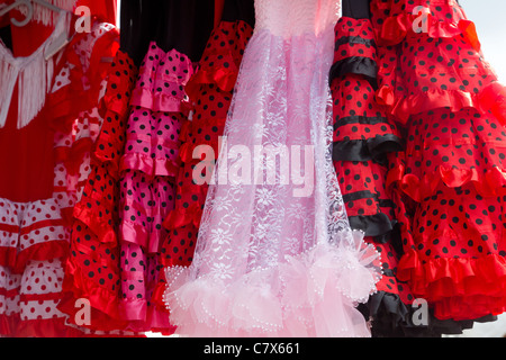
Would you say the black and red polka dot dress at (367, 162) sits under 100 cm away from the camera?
no
